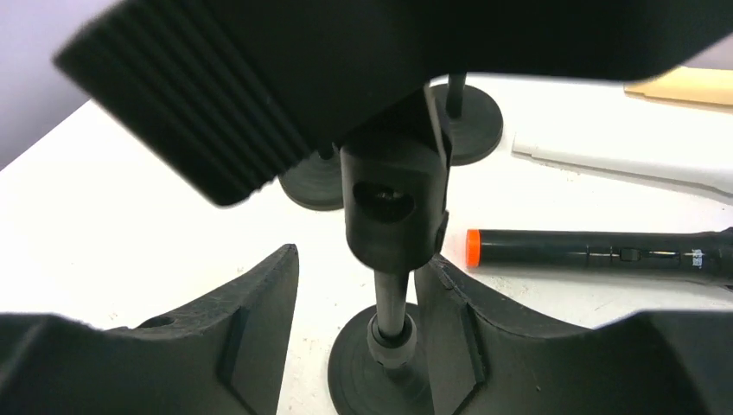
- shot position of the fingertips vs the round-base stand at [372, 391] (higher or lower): Higher.
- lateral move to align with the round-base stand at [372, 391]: Right by 10 mm.
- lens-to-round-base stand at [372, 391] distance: 288 mm.
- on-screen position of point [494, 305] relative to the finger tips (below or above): Below.
